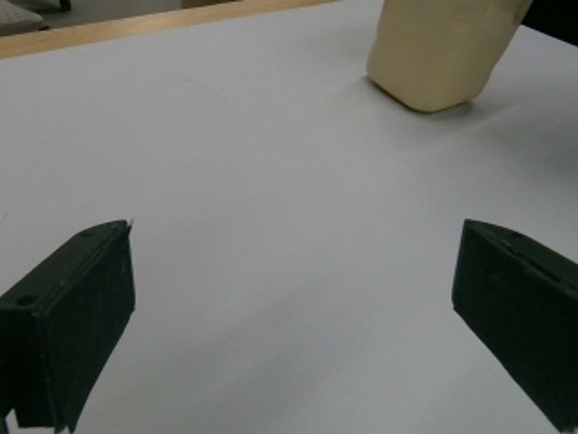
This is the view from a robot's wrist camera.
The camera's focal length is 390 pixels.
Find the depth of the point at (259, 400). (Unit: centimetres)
15.4
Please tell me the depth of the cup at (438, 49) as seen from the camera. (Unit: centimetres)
28.5
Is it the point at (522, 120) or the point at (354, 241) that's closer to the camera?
point at (354, 241)
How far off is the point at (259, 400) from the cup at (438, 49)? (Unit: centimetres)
25.9
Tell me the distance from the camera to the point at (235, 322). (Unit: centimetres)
17.6
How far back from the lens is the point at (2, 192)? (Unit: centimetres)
20.5
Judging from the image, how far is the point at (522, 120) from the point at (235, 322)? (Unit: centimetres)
30.5
